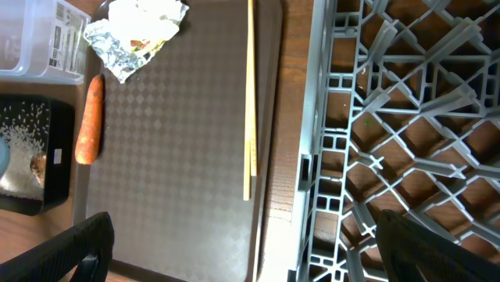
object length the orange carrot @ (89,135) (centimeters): 14
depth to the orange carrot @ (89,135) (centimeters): 37
